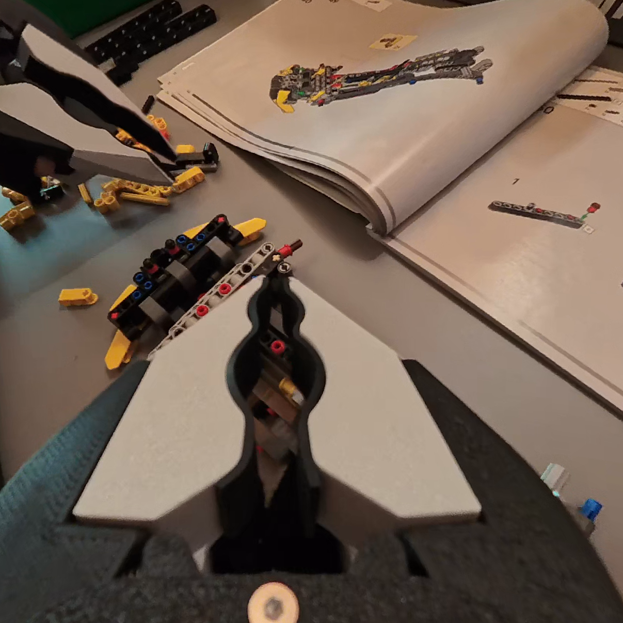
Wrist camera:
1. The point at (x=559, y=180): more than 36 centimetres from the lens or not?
No
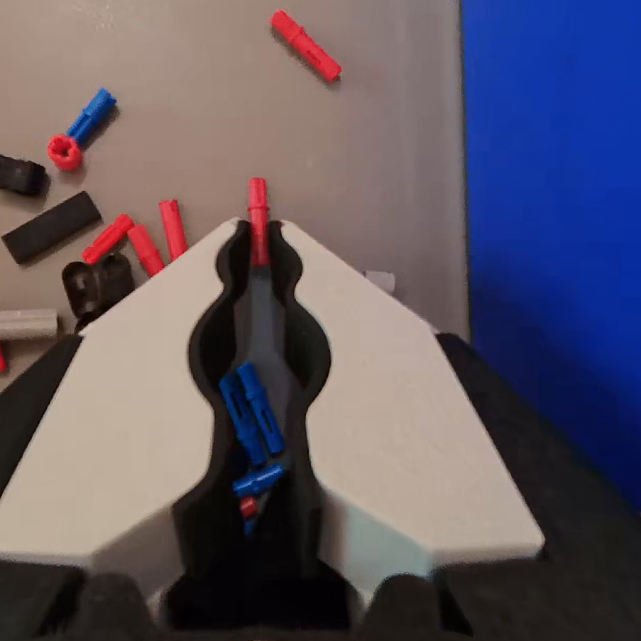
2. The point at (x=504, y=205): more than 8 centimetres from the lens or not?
Yes
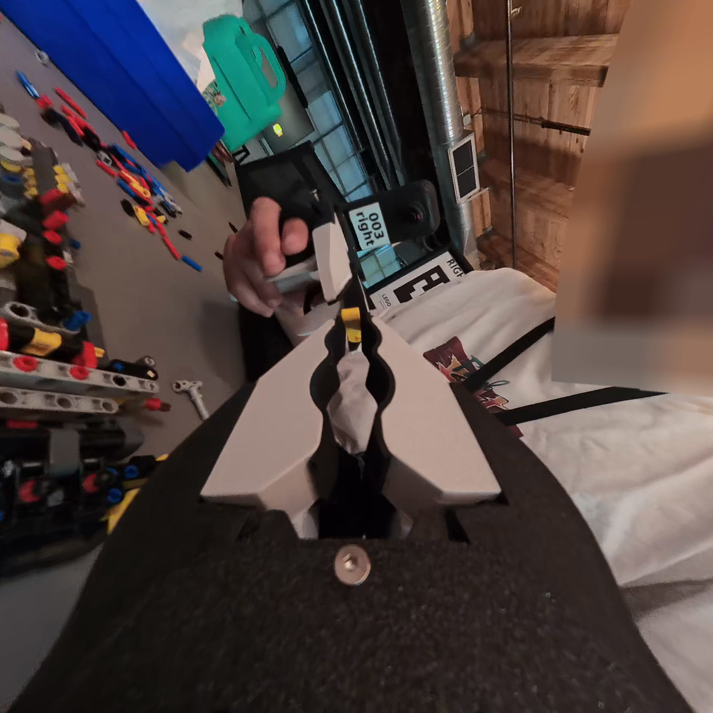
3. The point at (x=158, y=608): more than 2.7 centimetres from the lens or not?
Yes
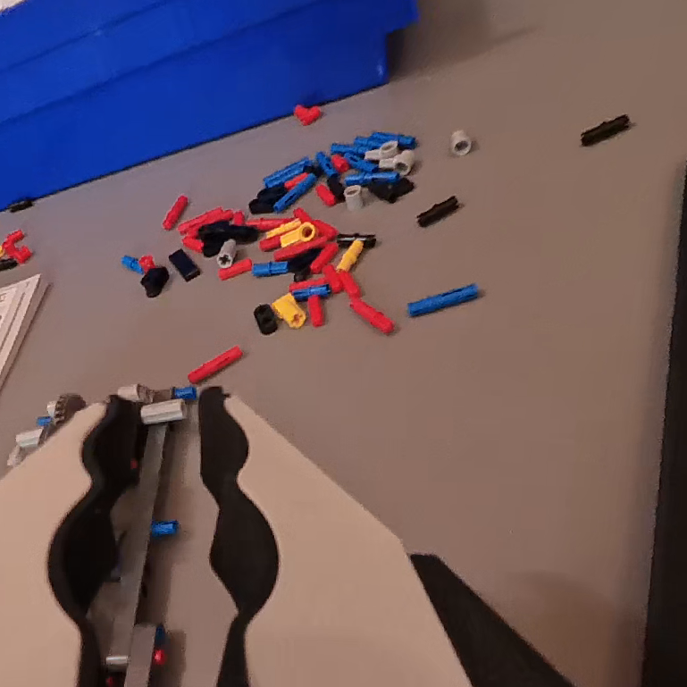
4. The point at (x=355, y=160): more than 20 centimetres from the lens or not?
Yes
